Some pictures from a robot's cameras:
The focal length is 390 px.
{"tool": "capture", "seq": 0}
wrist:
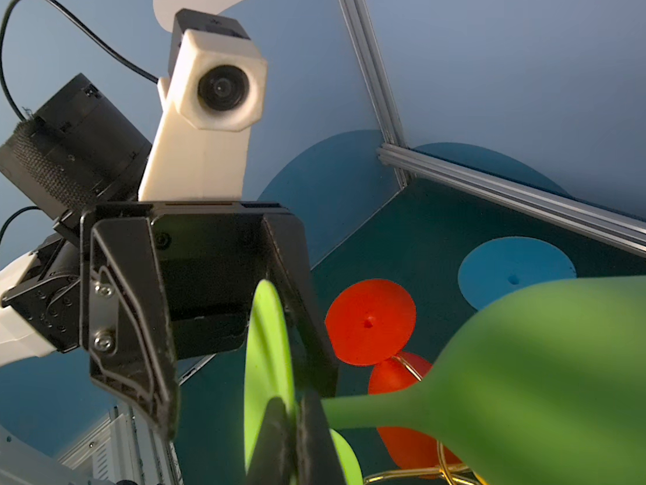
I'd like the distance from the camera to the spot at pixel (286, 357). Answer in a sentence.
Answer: That's 9.7 cm.
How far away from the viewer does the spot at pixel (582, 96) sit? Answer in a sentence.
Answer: It's 53.4 cm away.
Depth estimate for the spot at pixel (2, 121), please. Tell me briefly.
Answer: Around 52.7 cm.
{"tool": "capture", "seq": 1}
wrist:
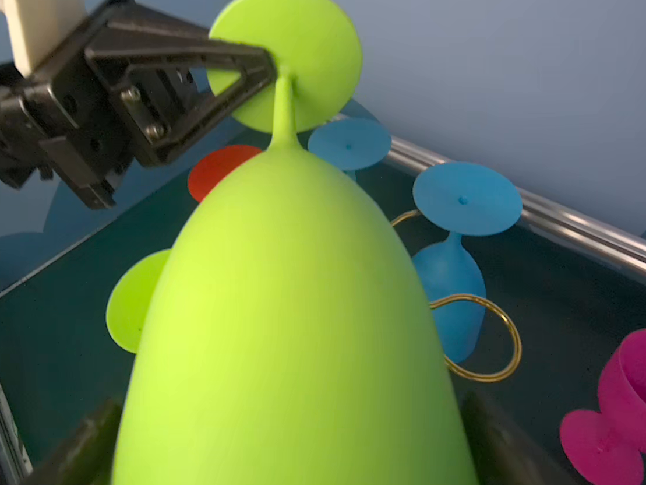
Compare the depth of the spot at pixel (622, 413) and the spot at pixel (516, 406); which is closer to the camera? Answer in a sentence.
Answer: I'd say the spot at pixel (622, 413).
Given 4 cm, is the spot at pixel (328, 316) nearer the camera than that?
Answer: Nope.
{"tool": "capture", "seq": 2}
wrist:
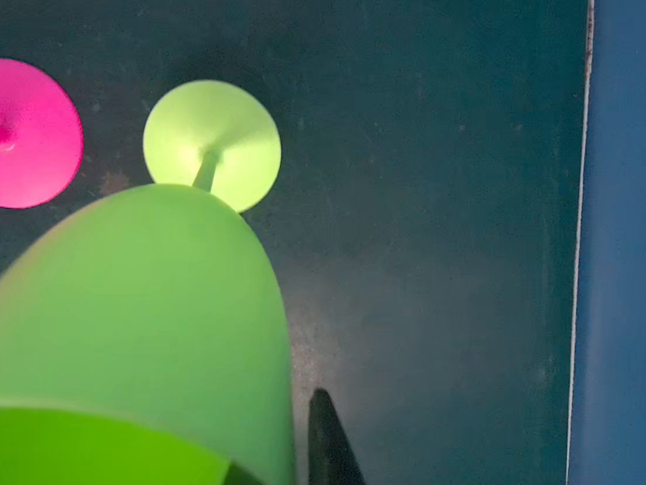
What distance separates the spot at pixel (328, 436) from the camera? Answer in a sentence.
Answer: I'd estimate 8.2 cm.
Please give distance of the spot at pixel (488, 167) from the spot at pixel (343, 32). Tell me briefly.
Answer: Just about 12.3 cm.
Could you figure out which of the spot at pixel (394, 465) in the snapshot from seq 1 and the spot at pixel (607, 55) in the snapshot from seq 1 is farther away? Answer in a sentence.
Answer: The spot at pixel (607, 55) in the snapshot from seq 1 is more distant.
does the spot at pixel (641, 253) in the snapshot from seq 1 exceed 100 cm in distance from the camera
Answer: Nope.
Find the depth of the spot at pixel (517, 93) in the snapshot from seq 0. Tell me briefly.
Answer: About 60.3 cm.
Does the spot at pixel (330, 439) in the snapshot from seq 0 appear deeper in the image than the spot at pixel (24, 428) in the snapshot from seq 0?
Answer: Nope.
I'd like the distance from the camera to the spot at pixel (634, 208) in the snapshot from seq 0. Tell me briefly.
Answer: 58.9 cm.
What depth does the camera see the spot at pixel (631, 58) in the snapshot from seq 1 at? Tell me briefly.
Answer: 46.6 cm, roughly.
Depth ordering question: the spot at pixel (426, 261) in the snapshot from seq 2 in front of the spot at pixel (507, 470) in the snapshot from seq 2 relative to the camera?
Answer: Yep.
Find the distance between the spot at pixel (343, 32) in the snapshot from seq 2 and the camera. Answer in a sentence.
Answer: It's roughly 21.7 cm from the lens.
